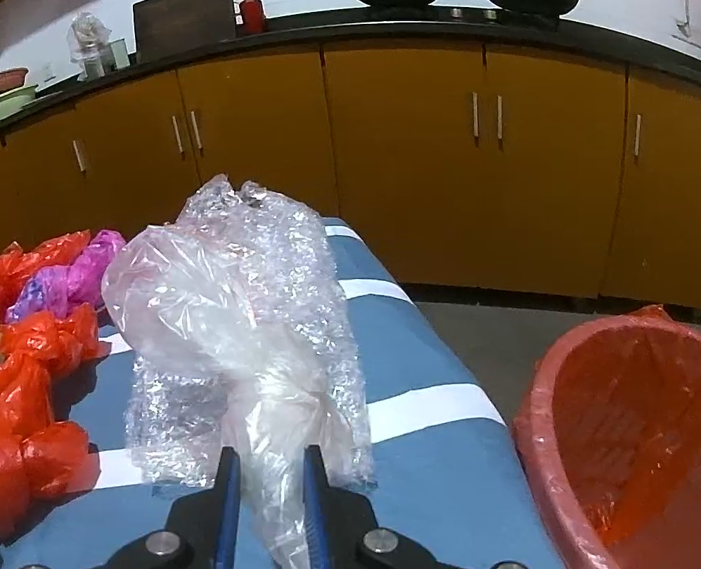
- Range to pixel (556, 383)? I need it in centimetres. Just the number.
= 25.7
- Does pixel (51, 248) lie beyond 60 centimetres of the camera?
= No
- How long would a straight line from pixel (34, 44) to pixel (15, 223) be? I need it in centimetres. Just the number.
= 103.9
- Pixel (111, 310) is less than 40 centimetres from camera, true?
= Yes
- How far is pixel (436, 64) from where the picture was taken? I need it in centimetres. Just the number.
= 90.9
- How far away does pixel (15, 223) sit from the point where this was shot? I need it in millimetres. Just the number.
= 1198
